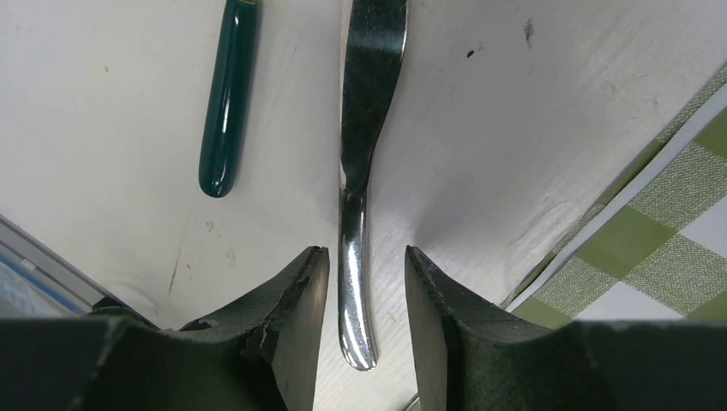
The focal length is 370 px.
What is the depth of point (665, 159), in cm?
10.7
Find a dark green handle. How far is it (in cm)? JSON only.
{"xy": [225, 109], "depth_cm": 14.9}
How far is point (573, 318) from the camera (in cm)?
14.3
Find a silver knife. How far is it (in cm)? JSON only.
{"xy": [372, 44], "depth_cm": 12.4}
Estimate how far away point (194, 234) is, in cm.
21.0
